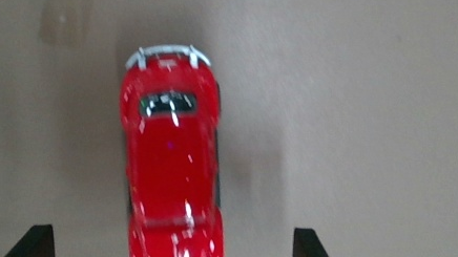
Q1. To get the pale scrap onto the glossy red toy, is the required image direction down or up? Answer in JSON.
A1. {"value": "down"}

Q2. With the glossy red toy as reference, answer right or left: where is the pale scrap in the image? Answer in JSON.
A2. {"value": "left"}

